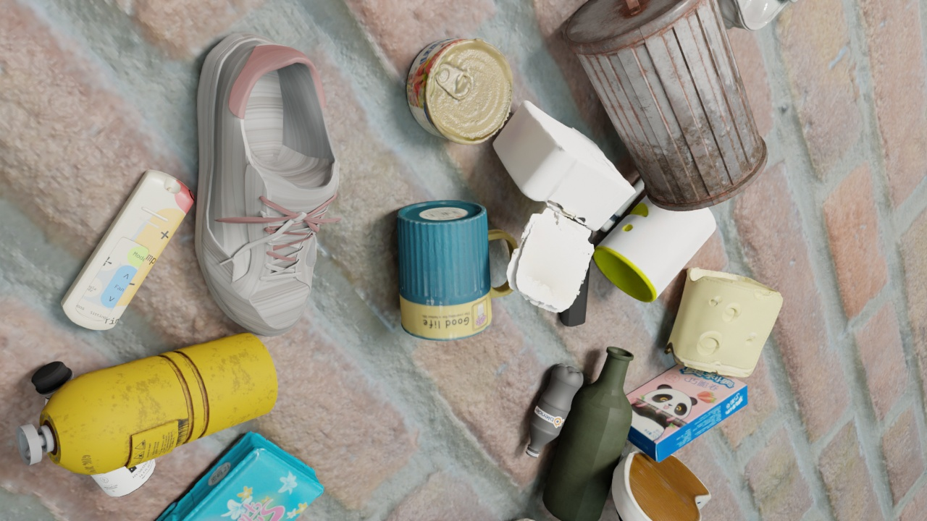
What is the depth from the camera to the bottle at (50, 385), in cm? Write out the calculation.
Edge pixels: (33, 373), (139, 487)
Real span across the view ≈ 11.8 cm
Span in pixels = √((139 − 33)² + (487 − 373)²) = 156 px
Focal length ≈ 660 px
Depth = focal length × real span ÷ span in pixels = 660 × 11.8 ÷ 156 = 49.9 cm
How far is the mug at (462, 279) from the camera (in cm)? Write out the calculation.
Edge pixels: (456, 200), (456, 339)
Real span across the view ≈ 12.5 cm
Span in pixels = 339 − 200 = 139 px
Depth = focal length × real span ÷ span in pixels = 660 × 12.5 ÷ 139 = 59.4 cm
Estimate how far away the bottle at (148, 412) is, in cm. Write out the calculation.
Edge pixels: (18, 444), (276, 374)
Real span across the view ≈ 19.2 cm
Span in pixels = √((276 − 18)² + (444 − 374)²) = 267 px
Depth = focal length × real span ÷ span in pixels = 660 × 19.2 ÷ 267 = 47.5 cm
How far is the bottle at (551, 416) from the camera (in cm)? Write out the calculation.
Edge pixels: (571, 366), (529, 456)
Real span across the view ≈ 11.2 cm
Span in pixels = √((571 − 529)² + (456 − 366)²) = 99 px
Depth = focal length × real span ÷ span in pixels = 660 × 11.2 ÷ 99 = 74.7 cm
